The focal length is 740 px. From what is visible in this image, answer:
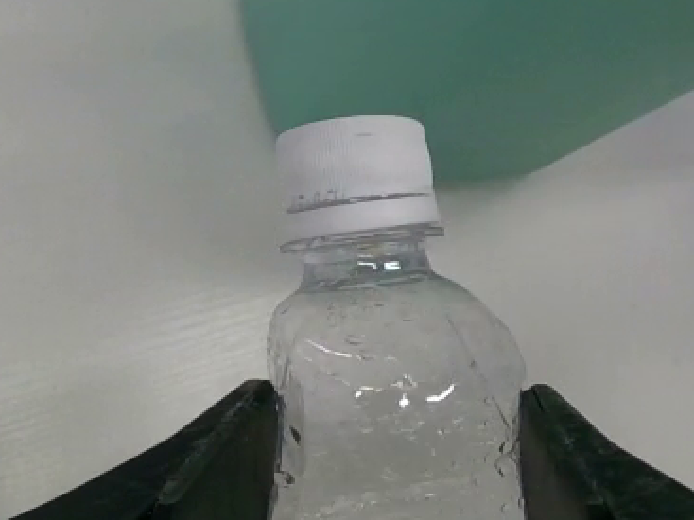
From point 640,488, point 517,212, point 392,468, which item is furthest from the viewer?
point 517,212

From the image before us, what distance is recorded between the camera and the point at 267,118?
14.51 inches

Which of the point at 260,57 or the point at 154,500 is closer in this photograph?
the point at 154,500

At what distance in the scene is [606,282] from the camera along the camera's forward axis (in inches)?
16.47

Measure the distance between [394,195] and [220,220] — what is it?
0.649 ft

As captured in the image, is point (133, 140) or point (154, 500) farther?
point (133, 140)

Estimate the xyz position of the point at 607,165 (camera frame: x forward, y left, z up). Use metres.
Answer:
(0.442, -0.159, 0.058)

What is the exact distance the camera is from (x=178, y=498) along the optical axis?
0.298ft

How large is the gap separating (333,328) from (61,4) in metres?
0.254

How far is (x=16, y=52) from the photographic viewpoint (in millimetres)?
338

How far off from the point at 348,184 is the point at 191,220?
0.642ft

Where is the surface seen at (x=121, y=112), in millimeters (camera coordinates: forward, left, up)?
(347, 99, 65)

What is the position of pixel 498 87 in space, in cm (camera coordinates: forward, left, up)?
(26.2, -5.4, 6.1)

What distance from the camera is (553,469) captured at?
10.6 centimetres

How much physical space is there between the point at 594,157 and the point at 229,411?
36.7cm

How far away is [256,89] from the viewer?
0.372 metres

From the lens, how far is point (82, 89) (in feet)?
1.127

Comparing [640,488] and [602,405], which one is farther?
[602,405]

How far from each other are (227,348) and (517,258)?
0.544 ft

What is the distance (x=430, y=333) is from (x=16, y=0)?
0.886ft

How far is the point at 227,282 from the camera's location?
342mm

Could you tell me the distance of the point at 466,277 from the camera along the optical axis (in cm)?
38.6

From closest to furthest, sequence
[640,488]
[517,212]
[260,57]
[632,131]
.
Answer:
[640,488] → [260,57] → [517,212] → [632,131]
